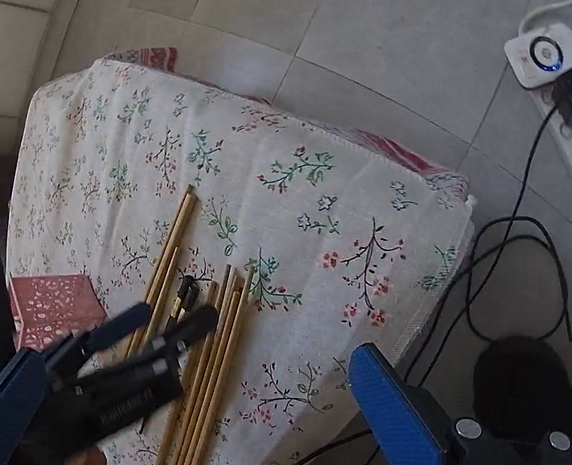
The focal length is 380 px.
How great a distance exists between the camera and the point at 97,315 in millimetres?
372

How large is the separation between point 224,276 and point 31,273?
1.438 feet

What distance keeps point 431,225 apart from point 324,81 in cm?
38.5

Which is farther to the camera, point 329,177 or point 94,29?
point 94,29

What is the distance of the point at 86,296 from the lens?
1.256 ft

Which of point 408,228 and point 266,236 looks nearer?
point 408,228

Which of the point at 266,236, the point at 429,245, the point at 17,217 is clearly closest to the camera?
the point at 429,245

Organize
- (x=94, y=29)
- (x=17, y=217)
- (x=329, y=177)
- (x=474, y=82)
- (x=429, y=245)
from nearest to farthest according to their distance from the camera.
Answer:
(x=429, y=245) < (x=329, y=177) < (x=474, y=82) < (x=17, y=217) < (x=94, y=29)

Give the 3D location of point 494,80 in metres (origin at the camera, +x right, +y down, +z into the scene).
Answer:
(0.267, -0.182, 0.387)

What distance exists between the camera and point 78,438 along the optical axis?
137 millimetres

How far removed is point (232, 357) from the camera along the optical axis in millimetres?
271

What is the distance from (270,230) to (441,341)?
0.31 metres

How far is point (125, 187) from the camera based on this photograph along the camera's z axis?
1.164 feet

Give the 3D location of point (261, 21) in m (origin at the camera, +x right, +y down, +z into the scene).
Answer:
(-0.025, -0.362, 0.578)

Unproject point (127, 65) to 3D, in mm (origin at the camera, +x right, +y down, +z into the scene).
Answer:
(-166, -189, 362)

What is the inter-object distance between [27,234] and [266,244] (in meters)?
0.49

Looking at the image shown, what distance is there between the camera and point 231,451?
0.27 m

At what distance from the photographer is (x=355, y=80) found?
1.621 feet

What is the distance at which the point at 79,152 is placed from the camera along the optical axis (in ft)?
1.38

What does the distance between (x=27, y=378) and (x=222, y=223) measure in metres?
0.21

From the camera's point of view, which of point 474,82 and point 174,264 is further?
point 474,82

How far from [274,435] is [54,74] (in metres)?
1.36

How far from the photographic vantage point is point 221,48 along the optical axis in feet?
2.07
